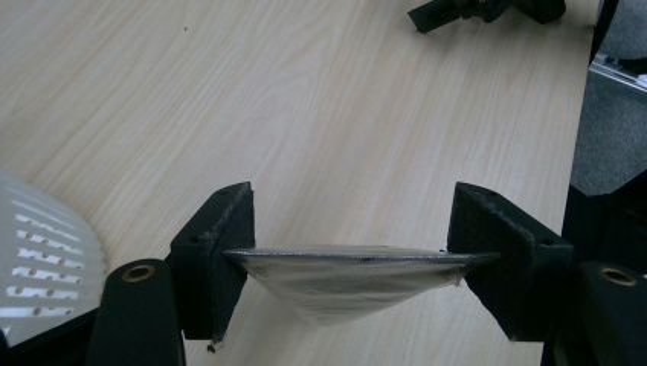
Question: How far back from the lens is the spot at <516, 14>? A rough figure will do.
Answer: 33 cm.

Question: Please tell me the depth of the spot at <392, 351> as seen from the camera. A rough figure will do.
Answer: 21 cm.

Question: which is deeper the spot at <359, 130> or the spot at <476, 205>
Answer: The spot at <359, 130>.

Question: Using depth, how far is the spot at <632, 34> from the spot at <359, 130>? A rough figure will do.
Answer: 158 cm.

